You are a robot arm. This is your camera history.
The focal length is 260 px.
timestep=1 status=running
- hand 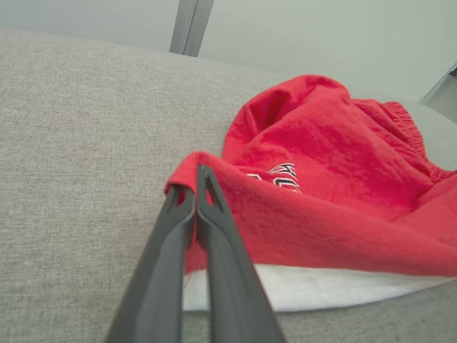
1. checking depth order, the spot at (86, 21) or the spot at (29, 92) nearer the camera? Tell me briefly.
the spot at (29, 92)
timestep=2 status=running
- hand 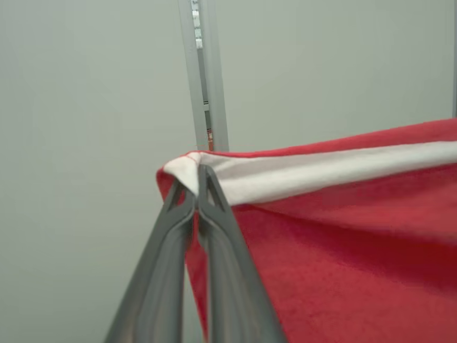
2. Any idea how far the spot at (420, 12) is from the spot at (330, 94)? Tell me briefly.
Roughly 40.5 centimetres in a straight line.
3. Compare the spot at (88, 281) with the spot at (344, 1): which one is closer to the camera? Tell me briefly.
Closer: the spot at (88, 281)
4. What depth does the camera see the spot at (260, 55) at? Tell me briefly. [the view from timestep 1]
68.9 centimetres, roughly.
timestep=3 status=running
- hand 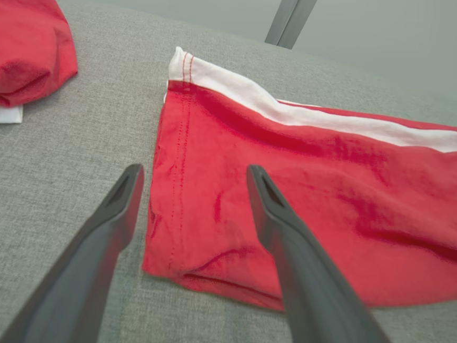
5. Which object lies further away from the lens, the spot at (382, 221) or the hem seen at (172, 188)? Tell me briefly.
The spot at (382, 221) is further.
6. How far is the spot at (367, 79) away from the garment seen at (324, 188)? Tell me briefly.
About 25.6 centimetres apart.
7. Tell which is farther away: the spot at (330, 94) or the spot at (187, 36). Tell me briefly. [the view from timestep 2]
The spot at (330, 94), I'd say.
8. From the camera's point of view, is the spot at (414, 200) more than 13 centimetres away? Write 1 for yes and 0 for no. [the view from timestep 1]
1
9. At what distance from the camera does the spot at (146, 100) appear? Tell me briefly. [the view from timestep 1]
Roughly 21.3 centimetres.
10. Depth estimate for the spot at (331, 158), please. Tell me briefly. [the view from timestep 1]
Approximately 20.7 centimetres.
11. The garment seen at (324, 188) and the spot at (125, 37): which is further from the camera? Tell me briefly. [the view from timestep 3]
The spot at (125, 37) sits farther back.
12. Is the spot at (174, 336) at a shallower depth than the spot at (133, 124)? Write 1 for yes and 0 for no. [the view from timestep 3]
1
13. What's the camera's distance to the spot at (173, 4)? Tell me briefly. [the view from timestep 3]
Looks like 54.3 centimetres.
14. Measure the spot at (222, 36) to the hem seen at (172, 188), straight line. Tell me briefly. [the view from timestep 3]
roughly 24.7 centimetres
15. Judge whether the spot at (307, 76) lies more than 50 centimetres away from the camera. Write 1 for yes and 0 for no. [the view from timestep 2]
1
